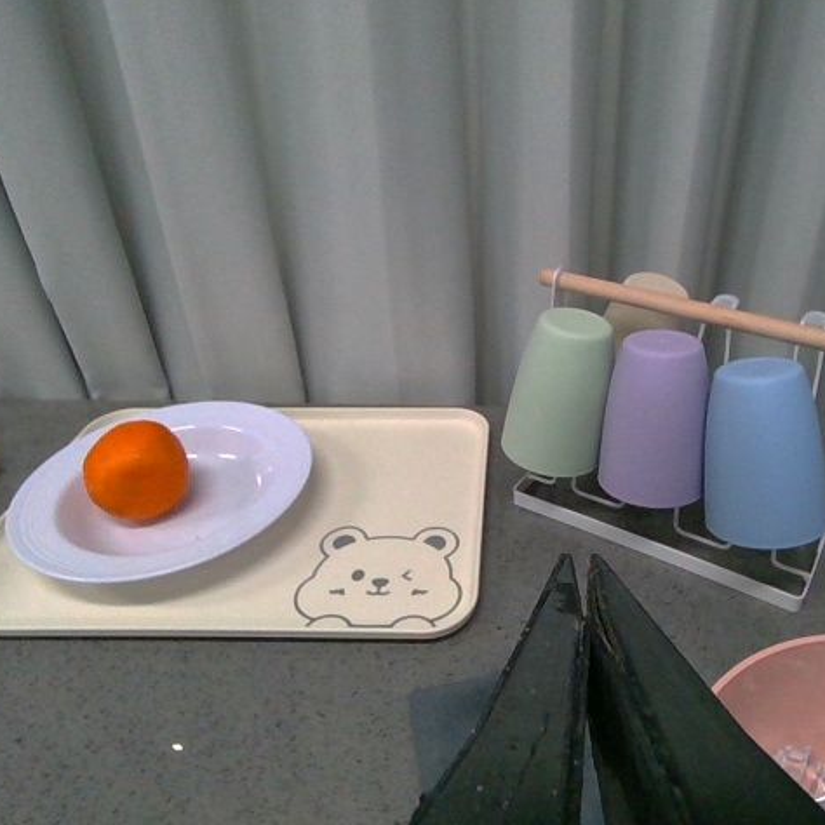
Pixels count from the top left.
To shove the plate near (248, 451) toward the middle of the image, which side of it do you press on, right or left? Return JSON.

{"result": "left"}

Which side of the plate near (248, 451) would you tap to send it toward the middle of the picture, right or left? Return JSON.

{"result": "left"}

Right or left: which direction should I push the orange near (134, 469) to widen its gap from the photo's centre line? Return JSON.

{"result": "left"}

